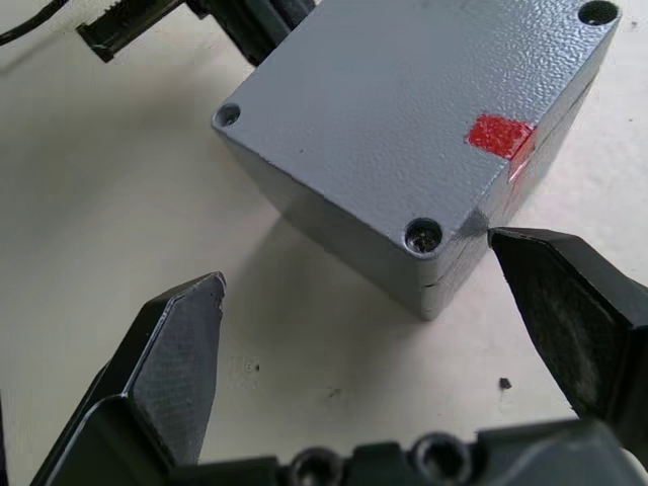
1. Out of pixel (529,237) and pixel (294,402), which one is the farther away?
Pixel (294,402)
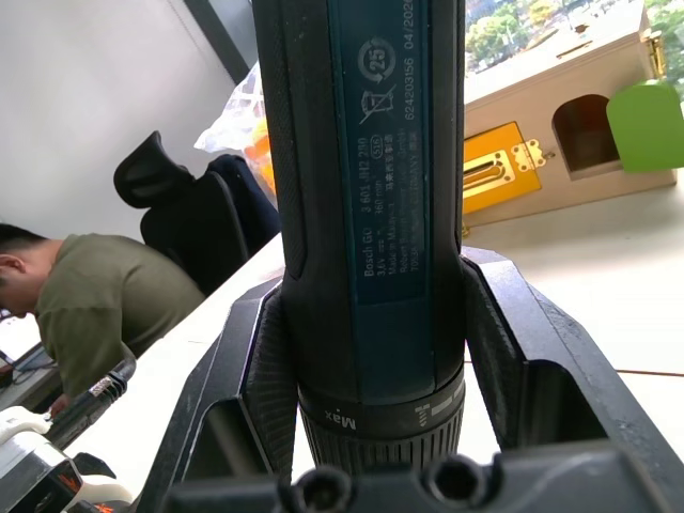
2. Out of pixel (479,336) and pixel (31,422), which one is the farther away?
Pixel (31,422)
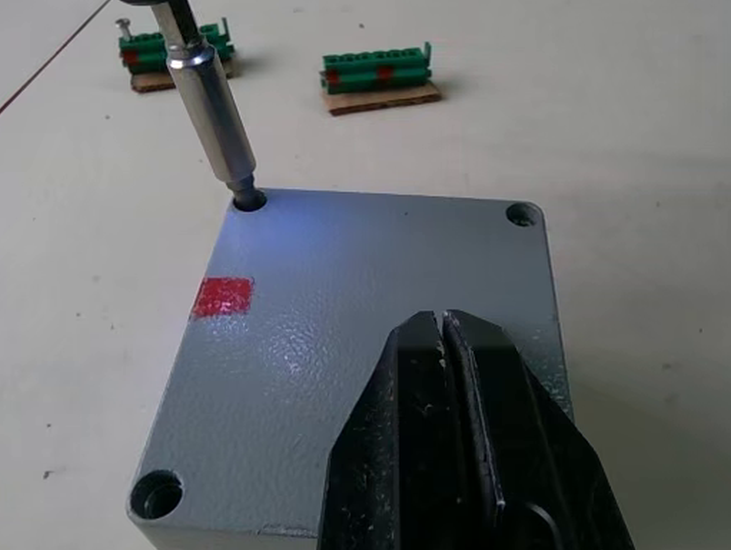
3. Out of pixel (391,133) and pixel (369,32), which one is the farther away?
Pixel (369,32)
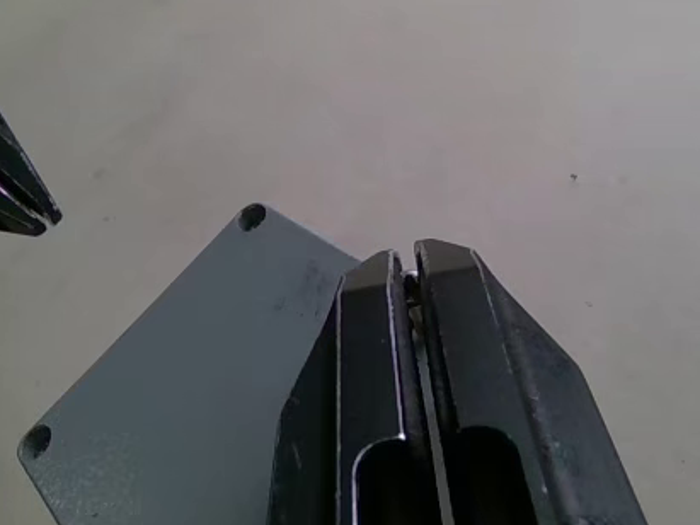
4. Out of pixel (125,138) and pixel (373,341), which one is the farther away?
Pixel (125,138)
